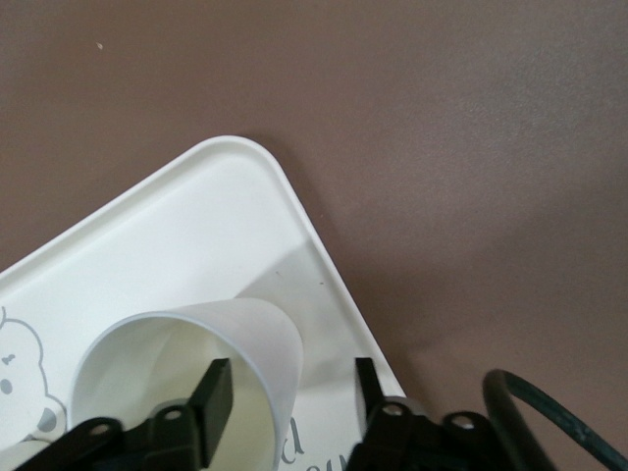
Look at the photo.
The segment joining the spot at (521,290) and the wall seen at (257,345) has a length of 13.0 centimeters.
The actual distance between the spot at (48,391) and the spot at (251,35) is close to 24.2 centimeters.
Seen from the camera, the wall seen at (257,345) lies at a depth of 13.9 centimeters.
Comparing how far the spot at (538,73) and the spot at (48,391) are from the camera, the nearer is the spot at (538,73).
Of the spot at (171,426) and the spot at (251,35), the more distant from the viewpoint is the spot at (251,35).
